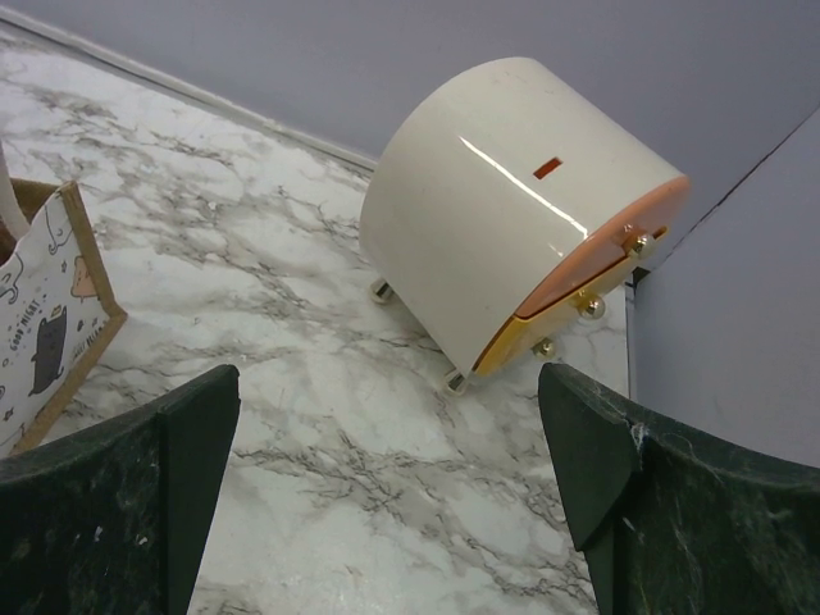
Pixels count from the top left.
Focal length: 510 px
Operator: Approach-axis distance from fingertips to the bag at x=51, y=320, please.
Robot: ~5 inches.
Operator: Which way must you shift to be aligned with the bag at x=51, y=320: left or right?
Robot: Left.
